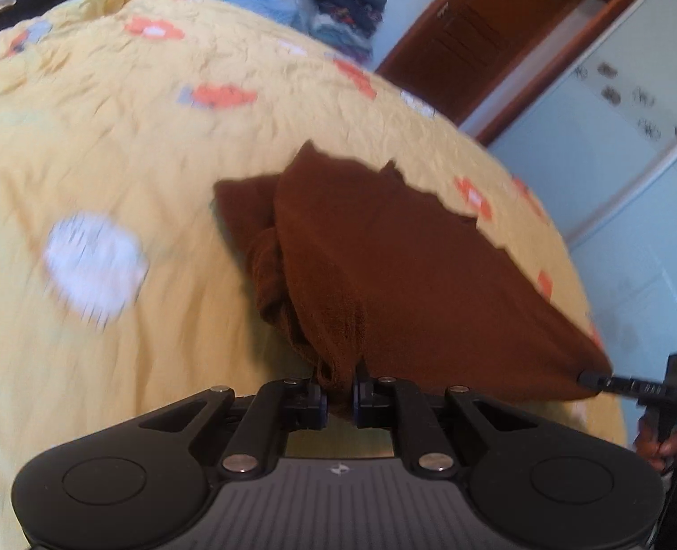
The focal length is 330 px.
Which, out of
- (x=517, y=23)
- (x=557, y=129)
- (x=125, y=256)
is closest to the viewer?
(x=125, y=256)

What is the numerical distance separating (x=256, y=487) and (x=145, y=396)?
121mm

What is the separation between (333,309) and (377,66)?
2.619 metres

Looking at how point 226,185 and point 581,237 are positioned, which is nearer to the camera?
point 226,185

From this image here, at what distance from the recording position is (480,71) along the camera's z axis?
7.153 feet

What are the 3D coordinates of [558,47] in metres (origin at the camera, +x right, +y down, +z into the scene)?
(1.724, -1.804, 1.734)

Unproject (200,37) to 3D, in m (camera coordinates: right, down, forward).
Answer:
(-0.198, -0.346, 0.363)

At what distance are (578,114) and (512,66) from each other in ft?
4.970

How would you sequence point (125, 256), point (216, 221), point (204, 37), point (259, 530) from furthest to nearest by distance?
point (204, 37) → point (216, 221) → point (125, 256) → point (259, 530)

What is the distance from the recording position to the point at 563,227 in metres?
1.074

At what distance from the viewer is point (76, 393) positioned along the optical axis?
117mm

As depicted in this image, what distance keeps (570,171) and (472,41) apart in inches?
64.99

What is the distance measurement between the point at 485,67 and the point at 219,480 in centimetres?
298.5

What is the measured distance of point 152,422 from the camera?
0.070 meters

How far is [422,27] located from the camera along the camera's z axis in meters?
1.913

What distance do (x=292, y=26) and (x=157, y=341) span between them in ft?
3.215

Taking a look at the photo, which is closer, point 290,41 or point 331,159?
point 331,159

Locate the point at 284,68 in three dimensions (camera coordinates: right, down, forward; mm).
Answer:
(-80, -306, 422)

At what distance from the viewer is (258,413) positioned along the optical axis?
0.257 feet

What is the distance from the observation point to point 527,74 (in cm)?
200.7

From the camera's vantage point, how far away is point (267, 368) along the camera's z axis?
18.2cm

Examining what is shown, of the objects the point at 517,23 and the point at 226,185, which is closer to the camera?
the point at 226,185

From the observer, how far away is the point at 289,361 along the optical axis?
0.627 ft
